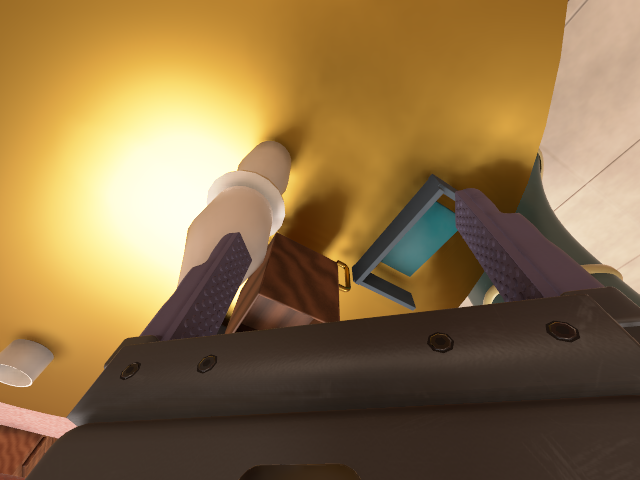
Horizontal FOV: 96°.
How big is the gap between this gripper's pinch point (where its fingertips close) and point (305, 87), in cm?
25.7

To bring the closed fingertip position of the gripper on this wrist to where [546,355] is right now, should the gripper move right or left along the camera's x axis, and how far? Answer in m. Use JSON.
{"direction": "right", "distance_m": 0.026}

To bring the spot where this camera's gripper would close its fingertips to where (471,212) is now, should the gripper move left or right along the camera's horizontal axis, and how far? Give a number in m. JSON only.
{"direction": "right", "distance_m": 0.050}

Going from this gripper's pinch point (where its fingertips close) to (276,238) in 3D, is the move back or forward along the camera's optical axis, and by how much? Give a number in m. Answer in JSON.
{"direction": "forward", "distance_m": 0.233}

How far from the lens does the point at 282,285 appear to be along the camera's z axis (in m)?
0.33

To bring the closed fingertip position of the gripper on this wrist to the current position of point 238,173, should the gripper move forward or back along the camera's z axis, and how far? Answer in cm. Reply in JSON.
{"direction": "forward", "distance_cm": 10.1}

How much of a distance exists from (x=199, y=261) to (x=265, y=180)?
0.11 meters

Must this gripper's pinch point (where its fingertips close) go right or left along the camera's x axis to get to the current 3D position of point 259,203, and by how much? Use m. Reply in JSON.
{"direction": "left", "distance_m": 0.062}

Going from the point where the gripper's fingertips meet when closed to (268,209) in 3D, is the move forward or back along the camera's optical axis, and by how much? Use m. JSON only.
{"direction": "forward", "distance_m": 0.097}

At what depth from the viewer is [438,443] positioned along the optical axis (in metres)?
0.04

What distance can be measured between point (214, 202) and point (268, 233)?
0.156 feet

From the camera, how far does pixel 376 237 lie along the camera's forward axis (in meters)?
0.45

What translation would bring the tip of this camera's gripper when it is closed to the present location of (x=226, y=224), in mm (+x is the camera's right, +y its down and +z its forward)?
(-76, -5, 44)

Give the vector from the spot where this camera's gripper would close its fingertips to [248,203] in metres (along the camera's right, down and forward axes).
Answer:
(-0.068, -0.023, 0.073)

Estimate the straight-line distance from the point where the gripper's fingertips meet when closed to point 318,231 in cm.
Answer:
29.8

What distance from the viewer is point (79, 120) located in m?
0.37

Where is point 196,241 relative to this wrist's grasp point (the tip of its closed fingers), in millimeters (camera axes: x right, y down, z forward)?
(-92, 7, 35)

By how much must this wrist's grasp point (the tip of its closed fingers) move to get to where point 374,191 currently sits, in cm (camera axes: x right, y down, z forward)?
(6.5, -6.3, 25.7)

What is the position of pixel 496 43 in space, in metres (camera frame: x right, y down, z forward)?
(0.190, -0.212, 0.310)
